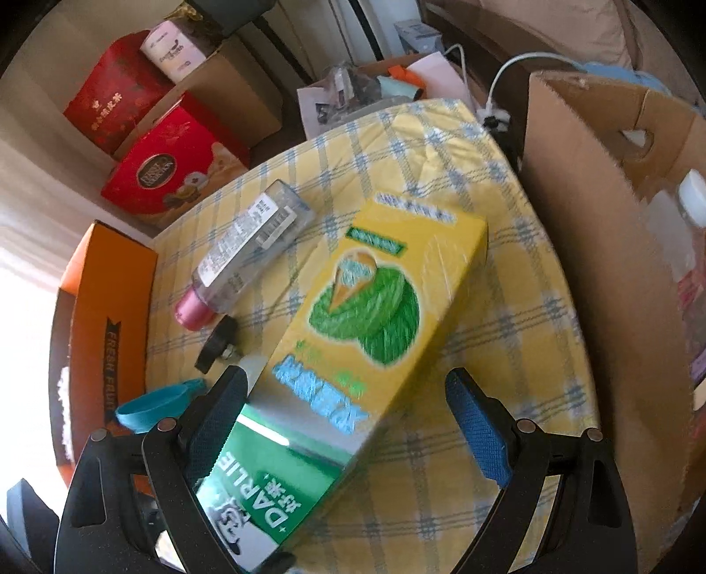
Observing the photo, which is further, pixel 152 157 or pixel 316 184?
pixel 152 157

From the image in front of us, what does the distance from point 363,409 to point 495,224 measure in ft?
0.390

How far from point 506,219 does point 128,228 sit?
0.674 metres

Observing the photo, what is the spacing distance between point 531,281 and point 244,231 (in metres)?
0.169

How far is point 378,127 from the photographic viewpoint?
7.46 inches

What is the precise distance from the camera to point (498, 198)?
13.5cm

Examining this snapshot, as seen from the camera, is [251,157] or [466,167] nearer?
[466,167]

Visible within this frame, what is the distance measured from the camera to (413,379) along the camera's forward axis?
96mm

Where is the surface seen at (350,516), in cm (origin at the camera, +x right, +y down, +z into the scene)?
(0.2, 12.3, 11.1)

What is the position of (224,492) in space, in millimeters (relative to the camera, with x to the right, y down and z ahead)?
(-60, 99, 97)

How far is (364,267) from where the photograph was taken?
10.6cm

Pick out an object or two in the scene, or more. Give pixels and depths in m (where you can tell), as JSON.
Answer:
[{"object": "box", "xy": [353, 317], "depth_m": 0.101}, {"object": "brown cardboard carton", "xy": [618, 265]}]

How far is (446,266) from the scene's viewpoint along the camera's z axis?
0.095 metres

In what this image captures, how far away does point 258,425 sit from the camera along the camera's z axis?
0.335 ft

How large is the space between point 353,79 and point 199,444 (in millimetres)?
598

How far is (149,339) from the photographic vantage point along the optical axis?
22.7 cm

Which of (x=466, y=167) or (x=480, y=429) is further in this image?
(x=466, y=167)

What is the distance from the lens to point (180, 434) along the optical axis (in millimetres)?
65
